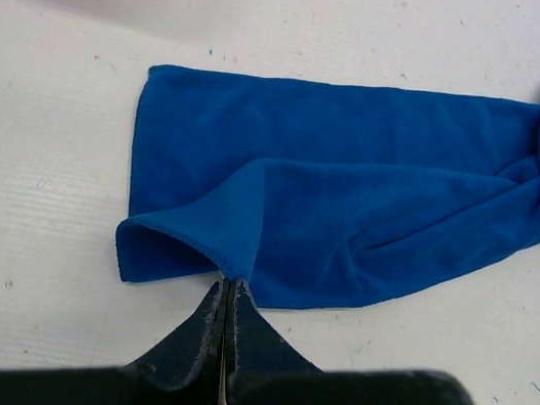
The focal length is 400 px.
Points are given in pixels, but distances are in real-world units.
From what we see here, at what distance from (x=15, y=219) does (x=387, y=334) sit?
0.842 ft

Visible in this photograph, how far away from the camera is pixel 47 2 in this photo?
26.1 centimetres

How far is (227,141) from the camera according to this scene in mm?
277

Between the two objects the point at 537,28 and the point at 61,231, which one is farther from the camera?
the point at 537,28

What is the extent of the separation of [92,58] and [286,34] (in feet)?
0.469

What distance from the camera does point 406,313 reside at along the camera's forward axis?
29.3 centimetres

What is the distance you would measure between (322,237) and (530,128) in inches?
8.89

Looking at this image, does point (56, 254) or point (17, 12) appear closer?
point (56, 254)

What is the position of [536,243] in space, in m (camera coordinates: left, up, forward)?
(-0.222, -0.035, 0.336)

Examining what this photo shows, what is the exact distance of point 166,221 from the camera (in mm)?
218

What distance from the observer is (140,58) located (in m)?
0.272

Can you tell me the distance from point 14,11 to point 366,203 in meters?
0.265

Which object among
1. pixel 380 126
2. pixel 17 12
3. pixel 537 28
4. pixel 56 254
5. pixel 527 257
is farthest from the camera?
pixel 537 28

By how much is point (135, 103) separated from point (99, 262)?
107 mm

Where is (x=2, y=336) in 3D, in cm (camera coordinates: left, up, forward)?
(15.2, -7.6, 21.6)

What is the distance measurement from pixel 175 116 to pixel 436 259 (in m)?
0.216

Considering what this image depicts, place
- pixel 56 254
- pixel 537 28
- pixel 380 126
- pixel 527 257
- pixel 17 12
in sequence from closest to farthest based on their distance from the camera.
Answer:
pixel 56 254 → pixel 17 12 → pixel 380 126 → pixel 527 257 → pixel 537 28

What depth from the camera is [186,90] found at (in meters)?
0.275

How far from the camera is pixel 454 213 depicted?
1.014 ft

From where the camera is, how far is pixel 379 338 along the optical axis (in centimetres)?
28.3

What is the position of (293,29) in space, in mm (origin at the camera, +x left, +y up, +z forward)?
(-17, 133, 313)

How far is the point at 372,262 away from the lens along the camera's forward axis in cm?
28.4

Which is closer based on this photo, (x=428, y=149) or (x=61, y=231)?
(x=61, y=231)
